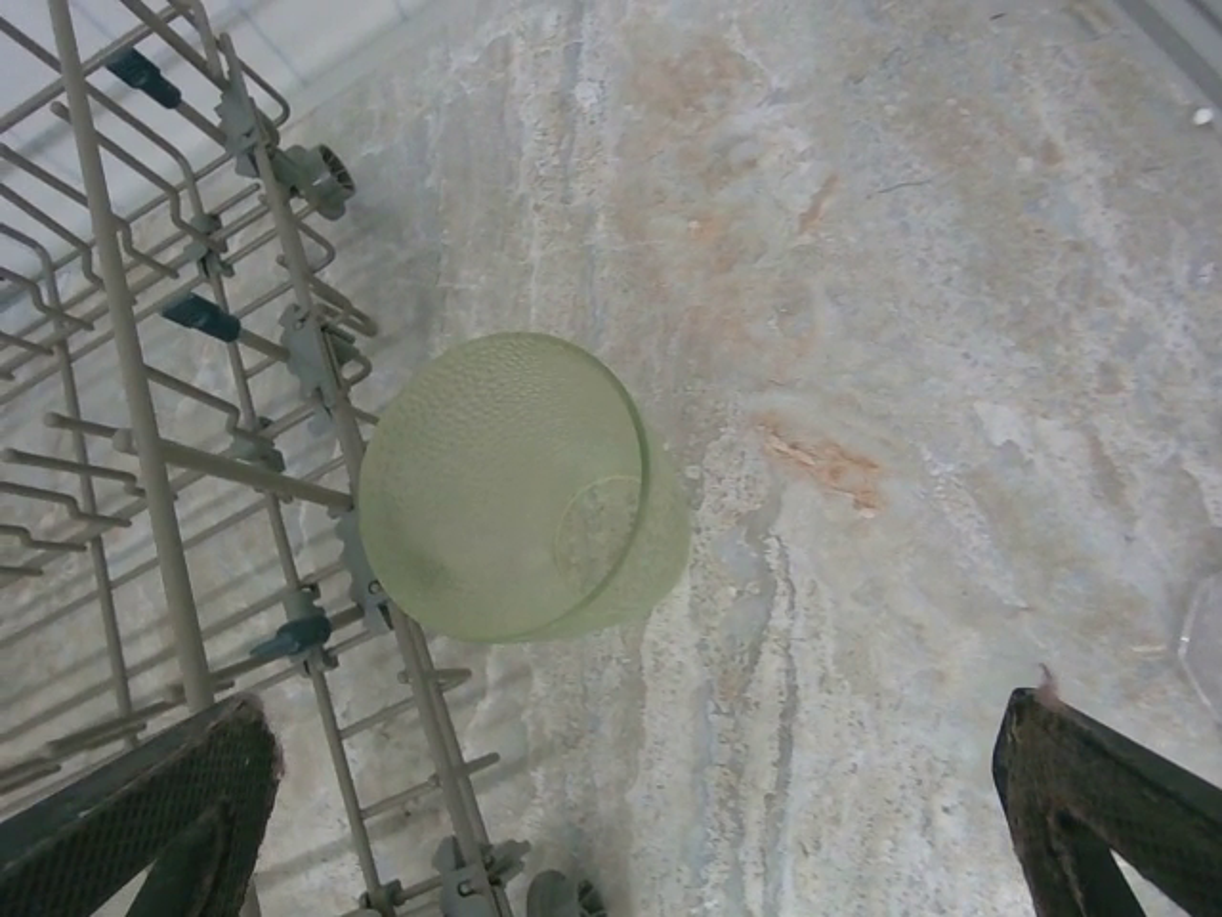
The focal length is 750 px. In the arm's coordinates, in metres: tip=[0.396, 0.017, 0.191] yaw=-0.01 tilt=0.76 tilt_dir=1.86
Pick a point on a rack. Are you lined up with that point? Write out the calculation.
Rack: pixel (100, 488)
Spot straight below the gripper: (773, 687)
Error right in the image ≈ -0.329 m
Error up in the image ≈ 0.093 m
Image right, in the arm's axes = (cos(yaw), sin(yaw)) = (cos(-0.01), sin(-0.01)) = (1.000, -0.010)
Image up, in the arm's axes = (-sin(yaw), cos(yaw)) = (0.010, 1.000)
Move = error right × image right + error up × image up = -0.329 × (1.000, -0.010) + 0.093 × (0.010, 1.000) = (-0.328, 0.096) m
Goal = tip + move = (0.396, 0.017) + (-0.328, 0.096) = (0.068, 0.113) m
Length of the move = √((-0.328)² + 0.096²) = 0.342 m
Lined up (within 0.02 m)? 0.342 ≥ 0.02, so no
